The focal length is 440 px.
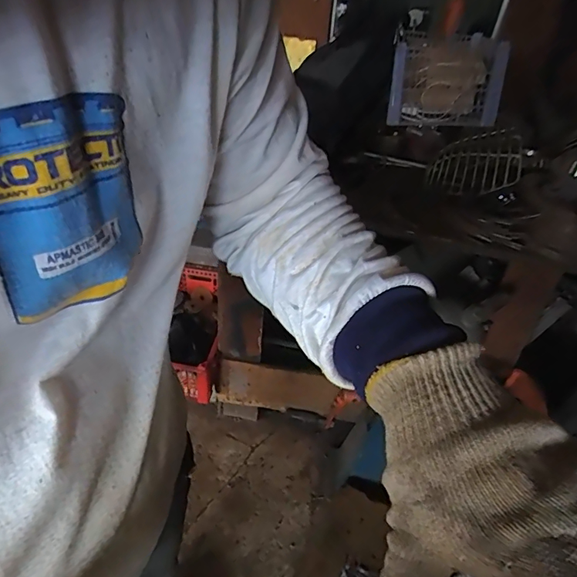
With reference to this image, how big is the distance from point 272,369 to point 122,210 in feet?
3.48

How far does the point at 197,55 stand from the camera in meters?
0.20

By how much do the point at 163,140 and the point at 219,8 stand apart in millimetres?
64

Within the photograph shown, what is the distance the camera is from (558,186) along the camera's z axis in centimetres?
85.9

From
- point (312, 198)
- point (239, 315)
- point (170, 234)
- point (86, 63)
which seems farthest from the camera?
point (239, 315)

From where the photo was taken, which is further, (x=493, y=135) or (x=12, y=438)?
(x=493, y=135)

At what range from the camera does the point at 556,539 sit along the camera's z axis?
0.566 ft

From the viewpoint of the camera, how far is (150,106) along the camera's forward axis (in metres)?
0.20

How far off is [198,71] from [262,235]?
0.13 m

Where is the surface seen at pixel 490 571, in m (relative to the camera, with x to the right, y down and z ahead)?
(0.084, 0.117, 0.182)

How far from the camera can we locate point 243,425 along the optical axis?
1.39m

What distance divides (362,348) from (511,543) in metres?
0.11

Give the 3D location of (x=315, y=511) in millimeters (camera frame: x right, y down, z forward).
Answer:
(73, 610, 1207)

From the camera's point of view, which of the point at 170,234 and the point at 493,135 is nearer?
the point at 170,234

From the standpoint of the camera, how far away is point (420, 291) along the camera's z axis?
272mm

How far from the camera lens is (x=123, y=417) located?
25.3cm

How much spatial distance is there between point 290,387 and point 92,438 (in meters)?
1.06

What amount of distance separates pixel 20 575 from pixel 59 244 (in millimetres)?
165

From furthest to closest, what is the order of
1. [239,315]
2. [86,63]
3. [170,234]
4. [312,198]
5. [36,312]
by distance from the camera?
[239,315], [312,198], [170,234], [36,312], [86,63]

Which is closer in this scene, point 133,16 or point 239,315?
point 133,16

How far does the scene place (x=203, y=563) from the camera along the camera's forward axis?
1086mm

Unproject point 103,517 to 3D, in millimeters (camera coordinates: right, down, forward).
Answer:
(-102, 126, 243)

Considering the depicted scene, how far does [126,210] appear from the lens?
21.1 centimetres
